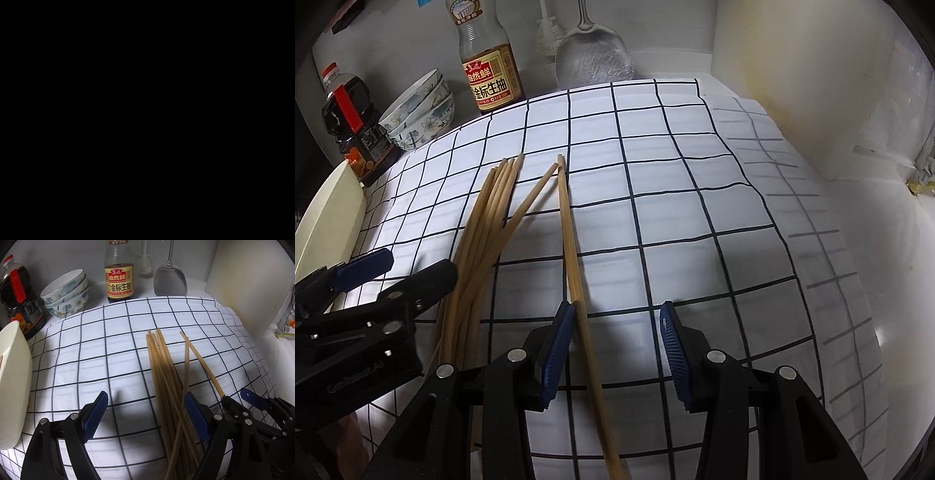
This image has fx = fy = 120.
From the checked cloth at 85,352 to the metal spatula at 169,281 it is 24.4 centimetres.
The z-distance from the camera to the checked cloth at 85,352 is 17.4 centimetres.
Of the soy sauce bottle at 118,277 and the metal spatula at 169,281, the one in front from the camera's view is the soy sauce bottle.
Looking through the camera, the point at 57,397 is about 12.8 centimetres away.
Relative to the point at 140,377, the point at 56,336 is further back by 2.5 centimetres.
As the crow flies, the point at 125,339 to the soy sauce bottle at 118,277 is 13.8 centimetres.
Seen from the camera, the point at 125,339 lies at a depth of 19.2 centimetres.
